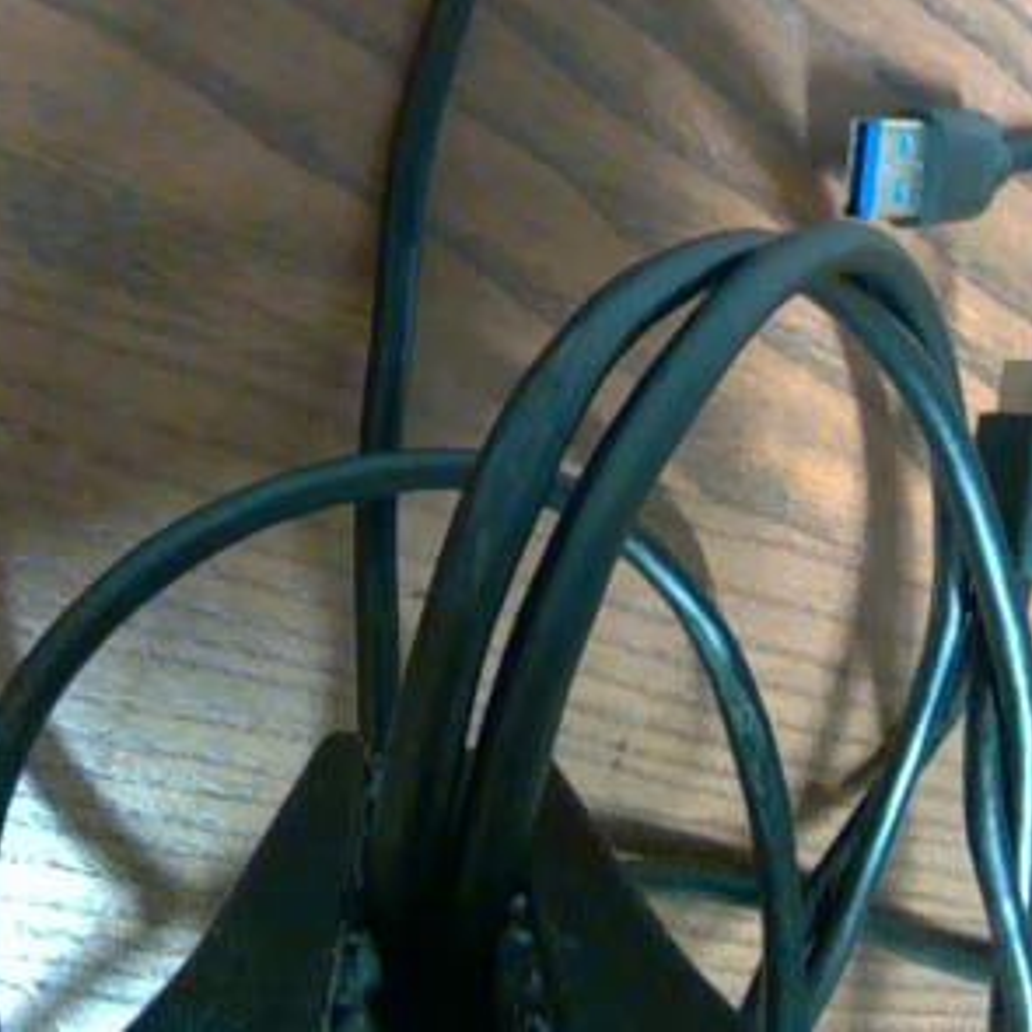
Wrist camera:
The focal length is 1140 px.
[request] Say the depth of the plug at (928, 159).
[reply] 0.15m
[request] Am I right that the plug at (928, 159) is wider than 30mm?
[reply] no
